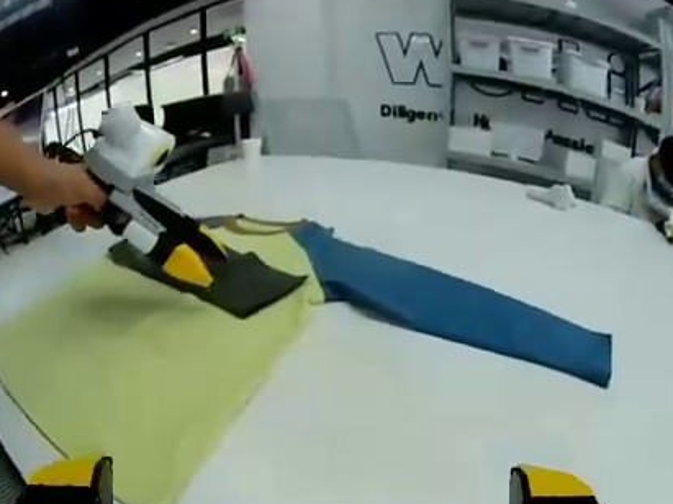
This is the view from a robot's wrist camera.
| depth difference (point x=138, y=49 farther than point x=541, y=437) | 3.420 metres. |
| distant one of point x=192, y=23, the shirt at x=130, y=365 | Point x=192, y=23. |
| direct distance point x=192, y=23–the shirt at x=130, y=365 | 4.468 metres. |
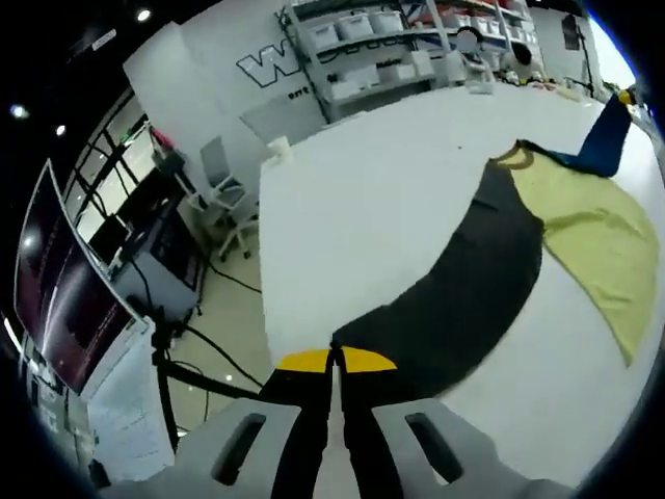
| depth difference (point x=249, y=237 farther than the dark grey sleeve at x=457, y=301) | 1.818 metres. |
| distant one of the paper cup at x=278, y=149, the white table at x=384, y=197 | The paper cup. |
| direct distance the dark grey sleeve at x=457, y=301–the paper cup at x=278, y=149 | 0.717 metres. |
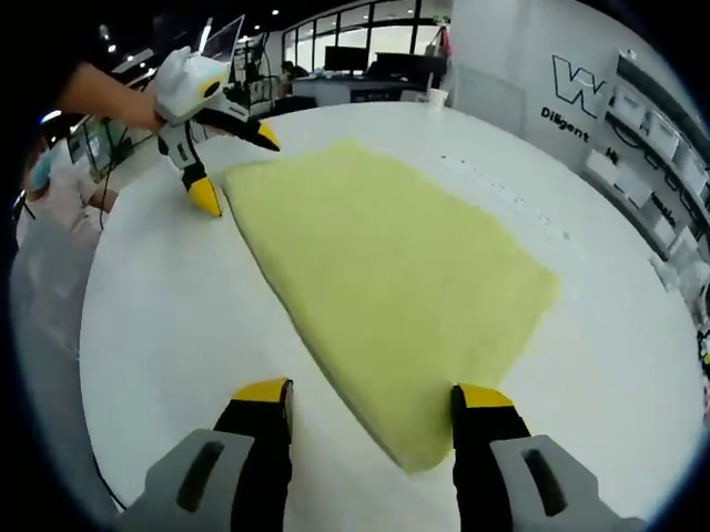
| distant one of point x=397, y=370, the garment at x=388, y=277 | The garment at x=388, y=277. |
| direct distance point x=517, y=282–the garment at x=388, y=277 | 0.114 metres. |
